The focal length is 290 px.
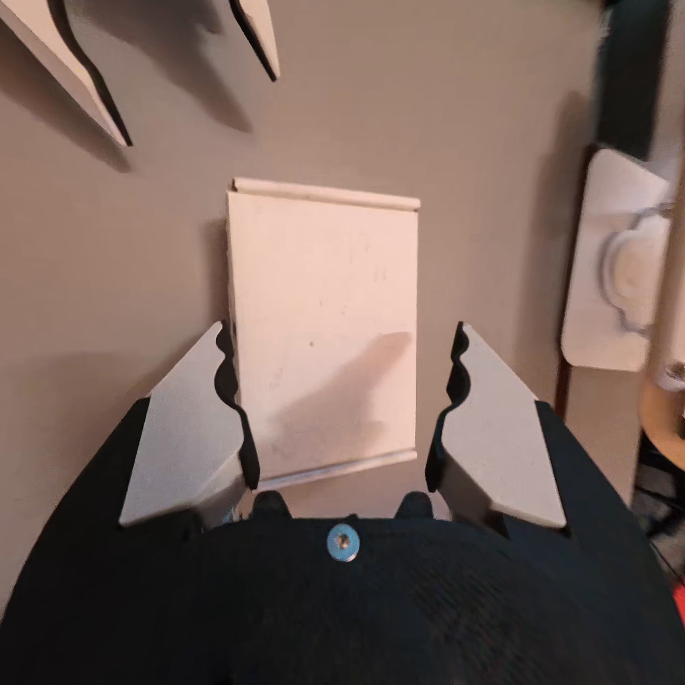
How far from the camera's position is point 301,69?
189mm

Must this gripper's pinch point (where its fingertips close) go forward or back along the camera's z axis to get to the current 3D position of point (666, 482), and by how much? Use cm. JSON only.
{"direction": "forward", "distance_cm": 165.3}

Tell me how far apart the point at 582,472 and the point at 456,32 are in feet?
1.051

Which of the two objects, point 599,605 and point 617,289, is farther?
point 617,289

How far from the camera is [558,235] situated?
291 mm

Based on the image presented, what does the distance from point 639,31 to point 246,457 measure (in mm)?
542

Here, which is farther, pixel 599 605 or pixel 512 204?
pixel 512 204

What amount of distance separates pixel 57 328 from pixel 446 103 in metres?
0.310

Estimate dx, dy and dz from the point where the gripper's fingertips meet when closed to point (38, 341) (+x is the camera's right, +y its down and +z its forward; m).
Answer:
(-0.164, 0.014, 0.002)

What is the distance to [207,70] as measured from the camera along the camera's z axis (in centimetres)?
17.0

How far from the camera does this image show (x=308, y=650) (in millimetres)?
39

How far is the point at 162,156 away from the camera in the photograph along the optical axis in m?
0.167

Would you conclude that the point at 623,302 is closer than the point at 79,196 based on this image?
No

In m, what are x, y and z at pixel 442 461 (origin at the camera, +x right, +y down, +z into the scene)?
(0.024, 0.029, 0.070)

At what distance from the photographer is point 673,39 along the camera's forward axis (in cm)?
32.5

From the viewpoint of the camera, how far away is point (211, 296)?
183 millimetres

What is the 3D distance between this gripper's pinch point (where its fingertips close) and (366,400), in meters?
0.053

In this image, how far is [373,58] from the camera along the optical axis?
20.5 cm

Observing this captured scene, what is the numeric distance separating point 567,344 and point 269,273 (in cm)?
32.2

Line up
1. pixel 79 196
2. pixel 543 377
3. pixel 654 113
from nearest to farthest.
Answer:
1. pixel 79 196
2. pixel 543 377
3. pixel 654 113

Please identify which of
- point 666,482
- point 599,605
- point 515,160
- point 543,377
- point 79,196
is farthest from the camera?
point 666,482

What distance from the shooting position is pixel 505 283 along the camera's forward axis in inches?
10.69

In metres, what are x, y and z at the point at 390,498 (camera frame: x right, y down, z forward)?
(0.041, 0.135, 0.248)

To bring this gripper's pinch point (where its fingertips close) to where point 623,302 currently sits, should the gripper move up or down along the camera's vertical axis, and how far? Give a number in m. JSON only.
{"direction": "up", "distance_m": 0.031}

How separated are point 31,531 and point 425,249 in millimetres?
314

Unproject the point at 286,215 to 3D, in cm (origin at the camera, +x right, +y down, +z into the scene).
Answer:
(-2.8, -6.3, 14.3)

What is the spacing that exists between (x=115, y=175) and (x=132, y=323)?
8.2 centimetres
